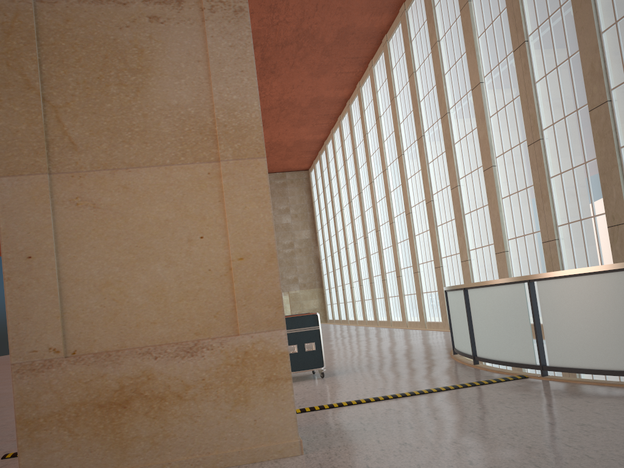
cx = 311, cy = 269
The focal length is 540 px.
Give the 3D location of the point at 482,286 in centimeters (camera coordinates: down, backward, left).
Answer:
(33, -1073, -340)

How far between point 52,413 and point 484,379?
23.2ft

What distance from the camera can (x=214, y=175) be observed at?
640cm

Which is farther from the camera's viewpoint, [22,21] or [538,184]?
[538,184]

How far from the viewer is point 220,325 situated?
6.26m

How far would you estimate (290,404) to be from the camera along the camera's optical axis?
627 cm

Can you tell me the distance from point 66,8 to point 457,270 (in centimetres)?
2267

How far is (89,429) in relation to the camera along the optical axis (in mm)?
5904

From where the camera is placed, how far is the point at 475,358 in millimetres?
11506

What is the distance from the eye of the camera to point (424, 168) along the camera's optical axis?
28.8m

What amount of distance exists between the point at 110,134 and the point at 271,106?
121 ft

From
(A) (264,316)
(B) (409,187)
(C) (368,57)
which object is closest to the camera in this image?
(A) (264,316)

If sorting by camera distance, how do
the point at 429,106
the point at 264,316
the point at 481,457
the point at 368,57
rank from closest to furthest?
the point at 481,457 < the point at 264,316 < the point at 429,106 < the point at 368,57

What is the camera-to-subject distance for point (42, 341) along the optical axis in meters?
5.91

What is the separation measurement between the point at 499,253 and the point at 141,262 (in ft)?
60.8

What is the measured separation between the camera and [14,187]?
6.00m

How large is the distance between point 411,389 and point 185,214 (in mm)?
5467

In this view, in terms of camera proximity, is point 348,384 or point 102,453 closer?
point 102,453

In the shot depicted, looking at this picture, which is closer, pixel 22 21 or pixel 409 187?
pixel 22 21

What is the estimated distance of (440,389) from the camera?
9.16 metres

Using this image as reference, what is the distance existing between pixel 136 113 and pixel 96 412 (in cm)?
343

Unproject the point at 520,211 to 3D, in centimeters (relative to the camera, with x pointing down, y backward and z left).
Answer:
(-221, -2048, -790)

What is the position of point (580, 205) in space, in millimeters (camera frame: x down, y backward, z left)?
(-2019, -17096, -8510)
